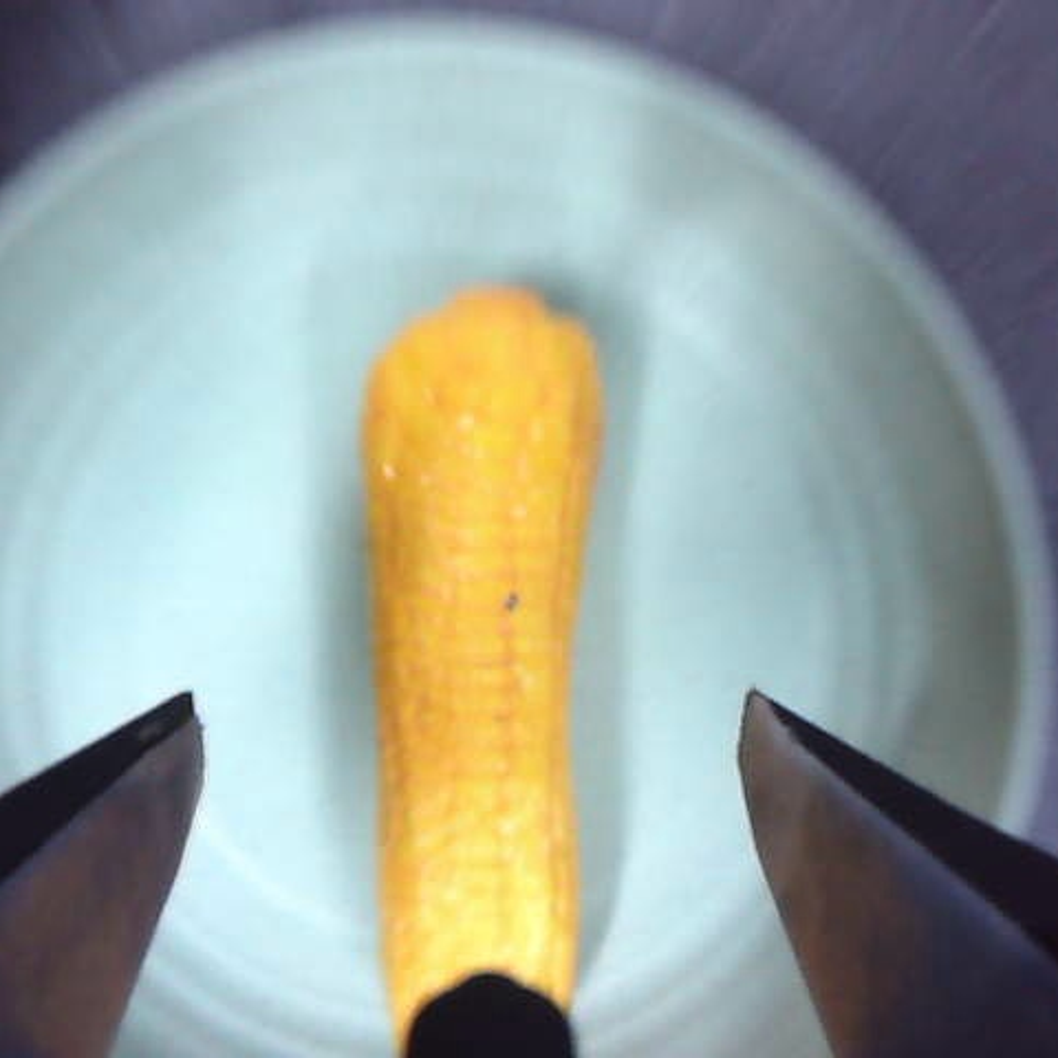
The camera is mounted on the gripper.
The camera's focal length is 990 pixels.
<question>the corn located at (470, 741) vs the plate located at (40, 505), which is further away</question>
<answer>The plate.</answer>
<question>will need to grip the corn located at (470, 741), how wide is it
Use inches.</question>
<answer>Approximately 1.2 in.</answer>
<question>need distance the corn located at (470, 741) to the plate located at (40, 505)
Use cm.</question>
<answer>Approximately 9.5 cm.</answer>
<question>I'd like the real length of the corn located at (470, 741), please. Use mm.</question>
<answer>Approximately 108 mm.</answer>
